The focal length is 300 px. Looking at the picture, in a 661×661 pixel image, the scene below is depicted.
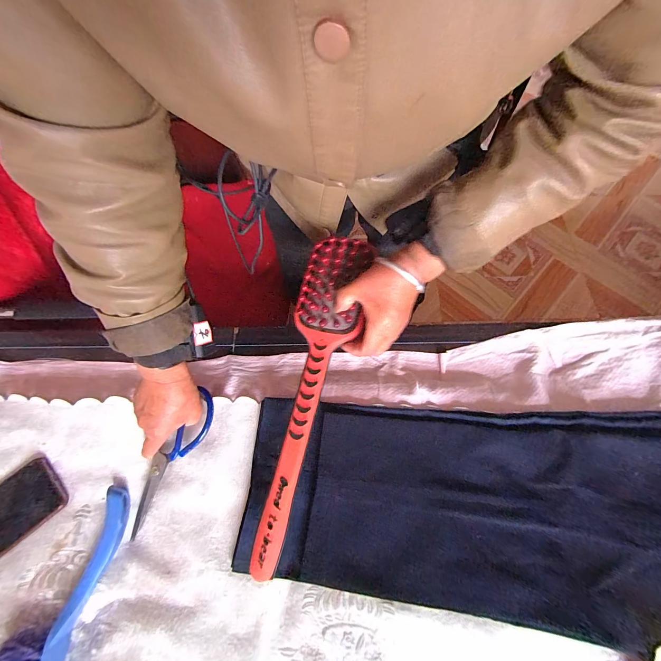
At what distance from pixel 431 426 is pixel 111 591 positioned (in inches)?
17.16

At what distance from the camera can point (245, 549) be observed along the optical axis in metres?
0.340

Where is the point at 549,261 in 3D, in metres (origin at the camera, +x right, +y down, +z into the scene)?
(0.932, -0.293, 1.263)

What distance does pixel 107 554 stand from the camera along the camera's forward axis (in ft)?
1.176

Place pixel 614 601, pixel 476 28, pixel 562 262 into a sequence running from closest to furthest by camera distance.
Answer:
pixel 476 28, pixel 614 601, pixel 562 262

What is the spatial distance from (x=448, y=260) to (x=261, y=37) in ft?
0.736

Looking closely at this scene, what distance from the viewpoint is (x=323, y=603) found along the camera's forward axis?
34.0 centimetres

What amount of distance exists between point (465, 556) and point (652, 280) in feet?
5.049

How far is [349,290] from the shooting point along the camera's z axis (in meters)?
0.326

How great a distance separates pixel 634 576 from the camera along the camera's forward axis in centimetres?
32.5

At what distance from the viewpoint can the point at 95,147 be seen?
7.30 inches

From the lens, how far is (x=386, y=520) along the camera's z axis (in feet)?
1.195

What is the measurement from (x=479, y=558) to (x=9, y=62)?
0.565 m

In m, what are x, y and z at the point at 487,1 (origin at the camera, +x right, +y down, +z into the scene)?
(0.064, -0.135, 0.122)

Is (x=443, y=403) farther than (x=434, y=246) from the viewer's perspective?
Yes

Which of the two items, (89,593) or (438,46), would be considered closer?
(438,46)

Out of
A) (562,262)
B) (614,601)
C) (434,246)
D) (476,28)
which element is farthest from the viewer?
(562,262)

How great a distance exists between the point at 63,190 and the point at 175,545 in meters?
0.393

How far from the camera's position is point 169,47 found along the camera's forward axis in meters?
0.133

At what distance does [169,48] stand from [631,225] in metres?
1.890

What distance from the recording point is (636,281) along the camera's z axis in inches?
47.94

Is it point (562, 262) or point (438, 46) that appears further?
point (562, 262)

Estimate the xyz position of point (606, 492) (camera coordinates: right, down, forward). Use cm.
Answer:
(33.3, 19.5, 35.7)
